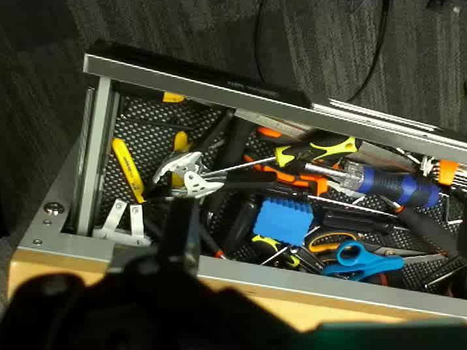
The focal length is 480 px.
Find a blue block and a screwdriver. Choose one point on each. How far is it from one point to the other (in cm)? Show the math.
Blue block: at (285, 215), depth ≈ 56.8 cm
Screwdriver: at (410, 189), depth ≈ 56.8 cm
Difference across the image ≈ 15.2 cm
Depth difference = 56.8 - 56.8 = 0.0 cm
Distance = √(difference across the image² + depth difference²) = √(15.2² + 0.0²) = 15.2 cm
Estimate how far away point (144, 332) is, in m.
0.108
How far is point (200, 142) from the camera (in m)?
0.507
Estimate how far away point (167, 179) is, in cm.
54.9
